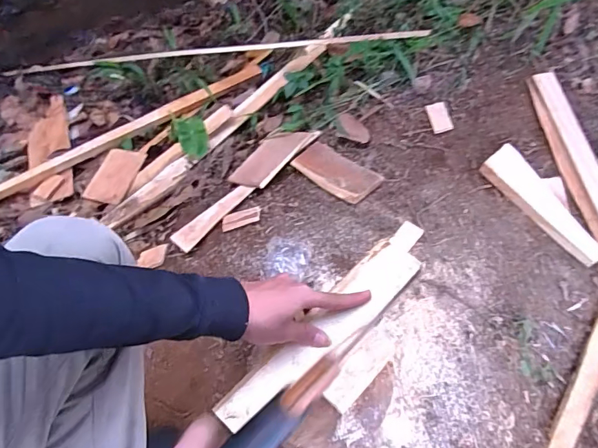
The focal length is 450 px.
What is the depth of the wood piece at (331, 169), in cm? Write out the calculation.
Edges: (299, 154), (370, 193)
Real span ≈ 16.3 cm
Span in the image = √((370 − 299)² + (193 − 154)²) = 81 px
Depth = focal length × real span ÷ span in the image = 450 × 16.3 ÷ 81 = 90.6 cm
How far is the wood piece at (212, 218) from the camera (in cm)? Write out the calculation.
Edges: (177, 246), (250, 187)
Real span ≈ 18.6 cm
Span in the image = √((250 − 177)² + (246 − 187)²) = 94 px
Depth = focal length × real span ÷ span in the image = 450 × 18.6 ÷ 94 = 89.0 cm
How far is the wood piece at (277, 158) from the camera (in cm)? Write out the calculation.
Edges: (227, 180), (319, 132)
Real span ≈ 22.5 cm
Span in the image = √((319 − 227)² + (180 − 132)²) = 104 px
Depth = focal length × real span ÷ span in the image = 450 × 22.5 ÷ 104 = 97.4 cm
